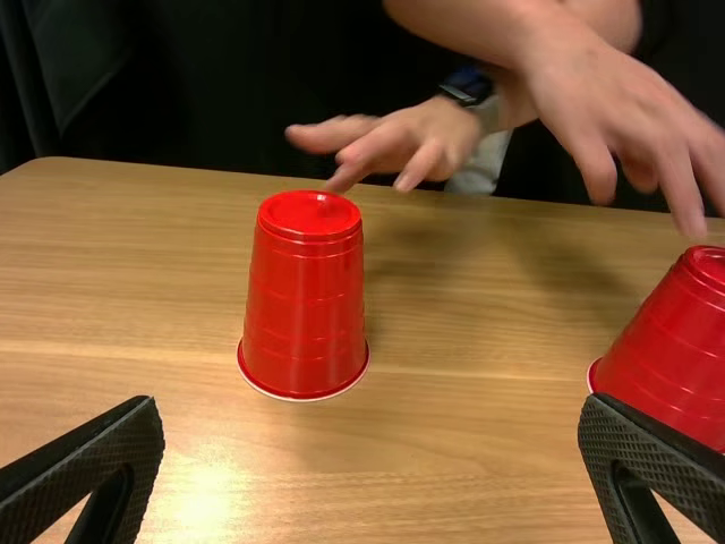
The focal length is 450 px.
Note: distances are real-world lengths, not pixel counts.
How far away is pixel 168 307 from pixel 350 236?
0.18 meters

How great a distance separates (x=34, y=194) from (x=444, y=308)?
1.518 ft

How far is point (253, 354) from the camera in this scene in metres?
0.29

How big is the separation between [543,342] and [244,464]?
24.8 centimetres

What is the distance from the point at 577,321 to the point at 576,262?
0.12m

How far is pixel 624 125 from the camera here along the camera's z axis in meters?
0.27

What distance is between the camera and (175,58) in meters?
0.59

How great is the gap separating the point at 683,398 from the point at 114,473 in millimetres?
311

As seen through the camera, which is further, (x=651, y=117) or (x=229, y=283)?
(x=229, y=283)

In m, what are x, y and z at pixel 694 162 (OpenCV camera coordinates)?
(0.195, -0.064, 0.260)

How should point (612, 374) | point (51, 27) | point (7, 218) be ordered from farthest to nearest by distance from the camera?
point (51, 27)
point (7, 218)
point (612, 374)

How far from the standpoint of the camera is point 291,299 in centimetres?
25.9

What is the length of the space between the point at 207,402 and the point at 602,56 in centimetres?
34.2

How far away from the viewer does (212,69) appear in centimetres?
59.7

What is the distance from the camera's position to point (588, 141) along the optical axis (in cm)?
28.1

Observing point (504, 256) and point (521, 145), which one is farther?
point (521, 145)

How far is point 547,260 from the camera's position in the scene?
0.49 meters

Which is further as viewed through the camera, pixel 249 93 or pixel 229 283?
pixel 249 93

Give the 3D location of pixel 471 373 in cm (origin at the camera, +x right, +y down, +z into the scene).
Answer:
(7.7, 7.6, 32.4)

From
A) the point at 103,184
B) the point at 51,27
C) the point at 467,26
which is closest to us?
the point at 467,26

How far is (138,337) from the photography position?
0.32m

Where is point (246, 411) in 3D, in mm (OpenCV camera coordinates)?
(-75, 88, 275)

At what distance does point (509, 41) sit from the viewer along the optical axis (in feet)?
1.05
